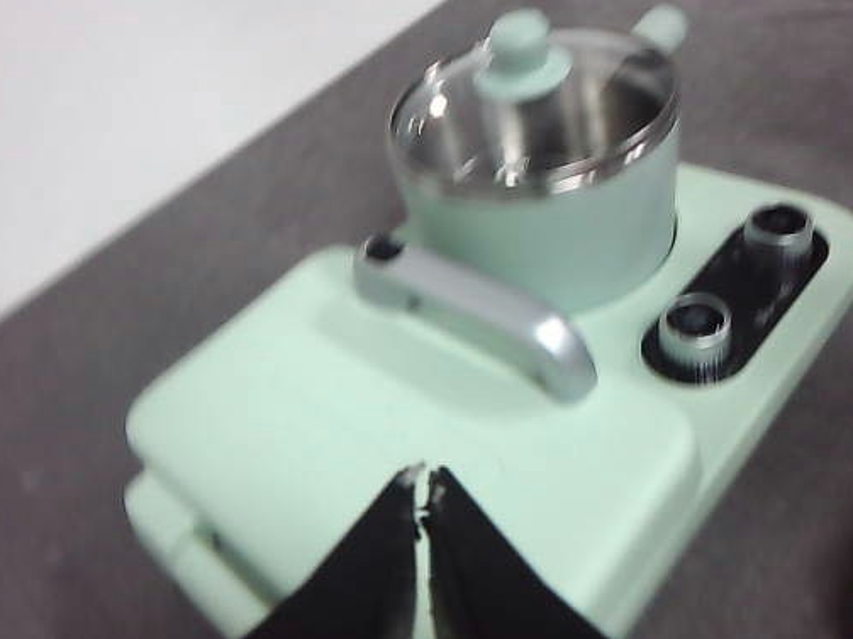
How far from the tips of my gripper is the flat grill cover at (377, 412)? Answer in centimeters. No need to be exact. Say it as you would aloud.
twenty-four centimetres
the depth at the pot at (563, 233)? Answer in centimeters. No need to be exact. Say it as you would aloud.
thirty-eight centimetres
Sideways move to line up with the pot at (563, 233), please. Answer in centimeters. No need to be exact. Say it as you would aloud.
seven centimetres right
